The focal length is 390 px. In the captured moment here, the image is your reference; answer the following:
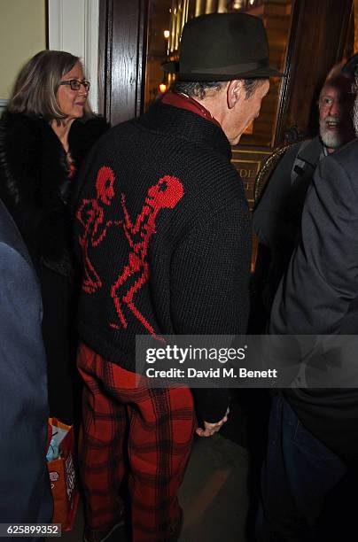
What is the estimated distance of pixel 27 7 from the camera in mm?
1949

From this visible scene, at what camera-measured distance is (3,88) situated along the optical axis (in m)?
2.05

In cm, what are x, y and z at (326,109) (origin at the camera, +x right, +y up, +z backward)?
(73, 80, -194)

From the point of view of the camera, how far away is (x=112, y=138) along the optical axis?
109cm

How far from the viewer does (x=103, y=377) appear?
1.23 m

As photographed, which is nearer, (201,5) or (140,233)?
(140,233)

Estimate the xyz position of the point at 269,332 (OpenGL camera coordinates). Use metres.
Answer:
(0.26, -0.17, -1.11)

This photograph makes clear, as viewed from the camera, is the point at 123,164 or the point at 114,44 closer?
the point at 123,164

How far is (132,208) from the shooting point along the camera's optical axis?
1.00 metres

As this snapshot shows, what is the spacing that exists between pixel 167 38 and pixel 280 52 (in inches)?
25.4

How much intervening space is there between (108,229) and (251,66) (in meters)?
0.61

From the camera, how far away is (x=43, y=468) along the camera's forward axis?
72cm

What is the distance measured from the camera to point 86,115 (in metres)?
2.02

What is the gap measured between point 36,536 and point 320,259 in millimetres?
798

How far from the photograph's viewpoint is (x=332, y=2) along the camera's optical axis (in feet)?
7.07

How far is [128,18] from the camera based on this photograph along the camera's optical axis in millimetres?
2012

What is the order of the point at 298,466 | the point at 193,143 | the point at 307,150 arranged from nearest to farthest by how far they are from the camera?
the point at 193,143, the point at 298,466, the point at 307,150

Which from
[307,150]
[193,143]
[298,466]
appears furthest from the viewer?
[307,150]

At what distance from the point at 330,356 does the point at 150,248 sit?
1.76ft

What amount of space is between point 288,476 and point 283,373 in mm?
369

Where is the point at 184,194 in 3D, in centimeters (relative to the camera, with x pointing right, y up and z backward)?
(1, 18, -92)

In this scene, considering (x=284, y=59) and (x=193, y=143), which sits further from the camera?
(x=284, y=59)

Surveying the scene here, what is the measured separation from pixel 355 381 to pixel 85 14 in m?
2.06
